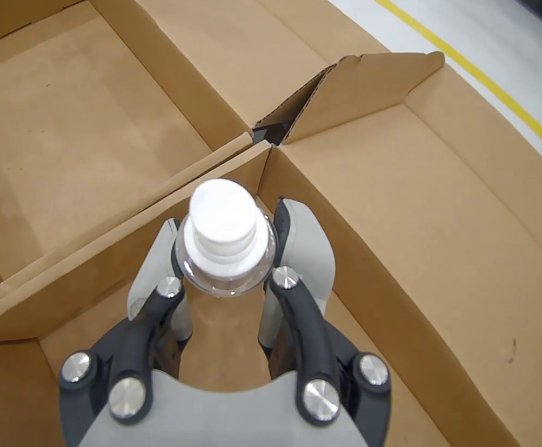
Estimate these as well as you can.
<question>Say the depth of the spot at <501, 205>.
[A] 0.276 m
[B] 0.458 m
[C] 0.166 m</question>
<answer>A</answer>
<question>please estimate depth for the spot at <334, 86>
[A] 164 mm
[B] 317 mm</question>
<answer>A</answer>
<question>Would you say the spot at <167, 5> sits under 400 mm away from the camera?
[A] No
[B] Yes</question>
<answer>B</answer>
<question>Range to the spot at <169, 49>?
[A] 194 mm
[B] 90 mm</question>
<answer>A</answer>
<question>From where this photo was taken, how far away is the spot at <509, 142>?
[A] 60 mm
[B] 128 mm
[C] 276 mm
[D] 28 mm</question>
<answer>C</answer>
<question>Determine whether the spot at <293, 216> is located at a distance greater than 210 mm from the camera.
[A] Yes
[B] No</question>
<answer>B</answer>
